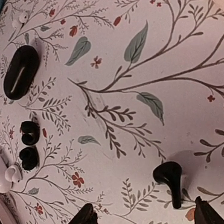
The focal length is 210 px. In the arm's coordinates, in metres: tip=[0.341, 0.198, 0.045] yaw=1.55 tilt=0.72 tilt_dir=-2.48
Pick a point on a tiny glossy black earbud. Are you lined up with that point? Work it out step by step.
Tiny glossy black earbud: at (169, 182)
Where the gripper would land if it went straight down: (167, 195)
Gap right in the image: about 0.003 m
Gap up in the image: about 0.010 m
Image right, in the arm's axes = (cos(yaw), sin(yaw)) = (cos(1.55), sin(1.55)) = (0.021, 1.000)
Image up, in the arm's axes = (-sin(yaw), cos(yaw)) = (-1.000, 0.021)
Move = gap right * image right + gap up * image up = 0.003 * (0.021, 1.000) + 0.010 * (-1.000, 0.021) = (-0.010, 0.003) m
New position = tip + move = (0.341, 0.198) + (-0.010, 0.003) = (0.331, 0.201) m
Distance to move = sqrt((-0.010)^2 + 0.003^2) = 0.010 m
Lined up (within 0.02 m)? 0.010 < 0.02, so yes
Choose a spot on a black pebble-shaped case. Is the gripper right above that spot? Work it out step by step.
Black pebble-shaped case: at (22, 72)
Where the gripper would land if it went straight down: (167, 195)
Gap right in the image: about -0.154 m
Gap up in the image: about 0.101 m
Image right, in the arm's axes = (cos(yaw), sin(yaw)) = (cos(1.55), sin(1.55)) = (0.021, 1.000)
Image up, in the arm's axes = (-sin(yaw), cos(yaw)) = (-1.000, 0.021)
Move = gap right * image right + gap up * image up = -0.154 * (0.021, 1.000) + 0.101 * (-1.000, 0.021) = (-0.104, -0.152) m
New position = tip + move = (0.341, 0.198) + (-0.104, -0.152) = (0.237, 0.046) m
Distance to move = sqrt((-0.104)^2 + (-0.152)^2) = 0.184 m
Lined up (within 0.02 m)? 0.184 >= 0.02, so no
